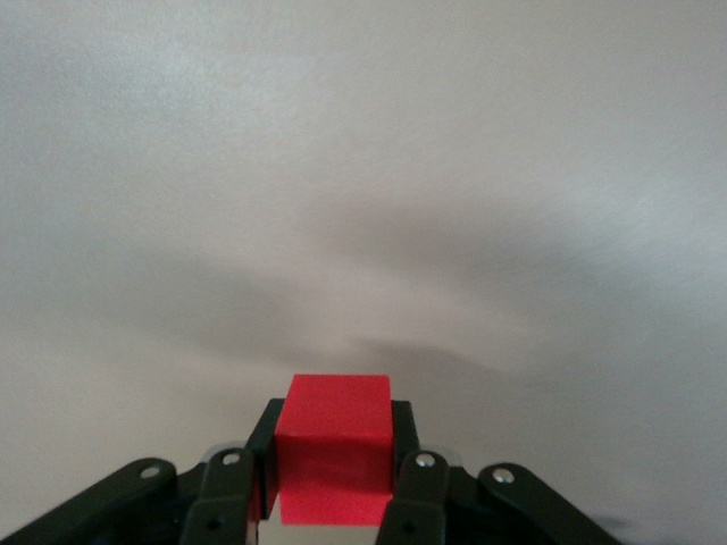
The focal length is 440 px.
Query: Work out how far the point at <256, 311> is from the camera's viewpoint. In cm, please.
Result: About 21 cm
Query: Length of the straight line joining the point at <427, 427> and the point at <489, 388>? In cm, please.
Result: About 4 cm
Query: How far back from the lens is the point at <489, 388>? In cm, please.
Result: About 21 cm
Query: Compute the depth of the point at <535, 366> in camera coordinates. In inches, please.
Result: About 8 in
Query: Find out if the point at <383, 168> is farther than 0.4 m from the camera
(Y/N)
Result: N
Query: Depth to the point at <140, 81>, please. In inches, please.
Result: About 7 in
